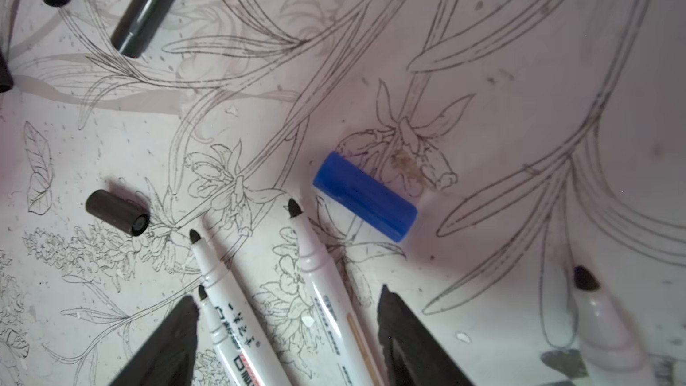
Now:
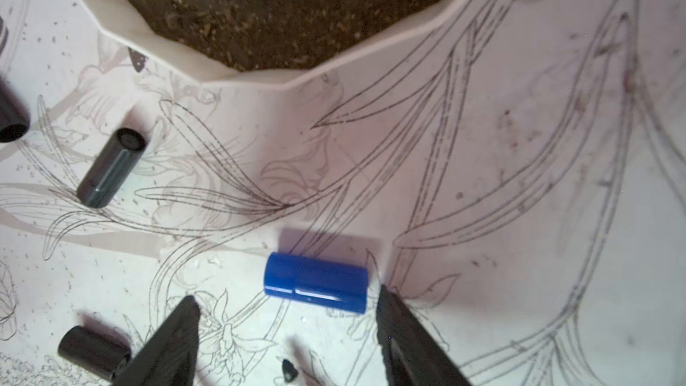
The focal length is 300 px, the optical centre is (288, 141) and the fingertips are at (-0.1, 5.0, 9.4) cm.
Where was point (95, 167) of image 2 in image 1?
[130, 11]
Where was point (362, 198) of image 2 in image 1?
[378, 23]
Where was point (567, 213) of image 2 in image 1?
[595, 9]
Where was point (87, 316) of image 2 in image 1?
[113, 182]
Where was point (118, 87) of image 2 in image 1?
out of view
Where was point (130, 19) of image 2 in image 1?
out of view
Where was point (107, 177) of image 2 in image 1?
[139, 21]
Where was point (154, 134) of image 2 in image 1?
out of view
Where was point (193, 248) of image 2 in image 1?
[212, 99]
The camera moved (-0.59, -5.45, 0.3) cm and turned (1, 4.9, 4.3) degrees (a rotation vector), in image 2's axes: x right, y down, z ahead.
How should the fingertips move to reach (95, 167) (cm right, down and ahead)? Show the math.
In image 1: (130, 11)
Lens distortion: small
Corrected for the turn = (130, 11) rotated by (-1, -4.9, -4.3) degrees = (87, 24)
Disparity in y = 24 - 167 = -143 px
Pixels from centre = 24 - 141 = -117 px
Depth = (focal length · move down - pixels from centre · move ahead) / disparity = (300 · (-5.45) - (-117) · 0.3) / (-143) = (-1635 - (-35.1)) / (-143) = -1599.9 / (-143) = 11.2 cm
Right of the camera = (x - centre x) · depth / focal length = (95 - 288) · 11.2 / 300 = -7.2 cm
Down from the camera = (y - centre y) · depth / focal length = (167 - 141) · 11.2 / 300 = 1.0 cm
Offset = (right, down, depth) - fingertips = (-7.2, 1.0, 11.2) - (-0.1, 5.0, 9.4) = (-7.1, -4.0, 1.8) cm
Is that point where the fingertips would close? no
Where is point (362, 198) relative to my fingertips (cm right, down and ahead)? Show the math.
In image 1: (378, 23)
Lens distortion: small
Corrected for the turn = (378, 23) rotated by (-1, -4.9, -4.3) degrees = (342, 26)
Disparity in y = 26 - 198 = -172 px
Pixels from centre = 26 - 141 = -115 px
Depth = (focal length · move down - pixels from centre · move ahead) / disparity = (300 · (-5.45) - (-115) · 0.3) / (-172) = (-1635 - (-34.5)) / (-172) = -1600.5 / (-172) = 9.3 cm
Right of the camera = (x - centre x) · depth / focal length = (362 - 288) · 9.3 / 300 = 2.3 cm
Down from the camera = (y - centre y) · depth / focal length = (198 - 141) · 9.3 / 300 = 1.8 cm
Offset = (right, down, depth) - fingertips = (2.3, 1.8, 9.3) - (-0.1, 5.0, 9.4) = (2.4, -3.2, -0.1) cm
Is that point where the fingertips would close? no
